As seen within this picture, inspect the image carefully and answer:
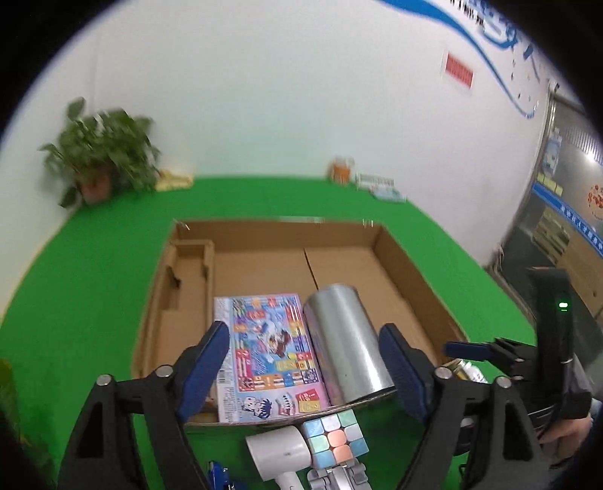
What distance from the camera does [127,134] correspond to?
0.558m

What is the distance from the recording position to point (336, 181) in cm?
95.5

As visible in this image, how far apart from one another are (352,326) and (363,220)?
0.481 metres

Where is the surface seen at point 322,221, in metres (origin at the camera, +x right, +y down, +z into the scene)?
(0.043, -0.082, 0.492)

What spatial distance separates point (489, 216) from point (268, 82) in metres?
1.828

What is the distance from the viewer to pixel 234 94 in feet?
2.288

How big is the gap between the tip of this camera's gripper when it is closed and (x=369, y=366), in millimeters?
166

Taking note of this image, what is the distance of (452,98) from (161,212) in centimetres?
139.2

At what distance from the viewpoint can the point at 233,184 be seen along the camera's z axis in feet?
2.623

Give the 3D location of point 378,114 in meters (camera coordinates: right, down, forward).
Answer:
(0.333, -0.642, 0.838)

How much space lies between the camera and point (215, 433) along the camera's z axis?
0.204 meters

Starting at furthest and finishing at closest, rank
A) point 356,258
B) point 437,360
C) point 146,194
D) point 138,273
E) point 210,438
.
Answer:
point 146,194 > point 356,258 > point 138,273 > point 437,360 > point 210,438

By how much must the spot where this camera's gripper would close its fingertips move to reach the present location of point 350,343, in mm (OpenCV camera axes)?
(59, 67, 137)

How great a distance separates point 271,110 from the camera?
771mm

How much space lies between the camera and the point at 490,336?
386mm

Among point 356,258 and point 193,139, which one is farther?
point 193,139

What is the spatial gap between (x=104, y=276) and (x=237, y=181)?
0.609 m

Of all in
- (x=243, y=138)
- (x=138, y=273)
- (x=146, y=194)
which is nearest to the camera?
(x=138, y=273)

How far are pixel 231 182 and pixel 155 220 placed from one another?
35.0 centimetres

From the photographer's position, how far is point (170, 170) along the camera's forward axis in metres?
0.823

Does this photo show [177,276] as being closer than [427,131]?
Yes

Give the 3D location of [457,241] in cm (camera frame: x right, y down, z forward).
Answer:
(118.7, -14.0, 149.2)

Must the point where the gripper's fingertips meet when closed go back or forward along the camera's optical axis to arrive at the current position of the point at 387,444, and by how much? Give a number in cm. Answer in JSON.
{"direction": "forward", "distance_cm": 9.0}

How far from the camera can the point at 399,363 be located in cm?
8.9

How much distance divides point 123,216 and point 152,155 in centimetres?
34.9

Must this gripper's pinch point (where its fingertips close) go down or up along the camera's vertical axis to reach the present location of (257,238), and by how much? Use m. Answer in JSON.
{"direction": "up", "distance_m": 0.079}

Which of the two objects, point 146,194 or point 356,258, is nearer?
point 356,258
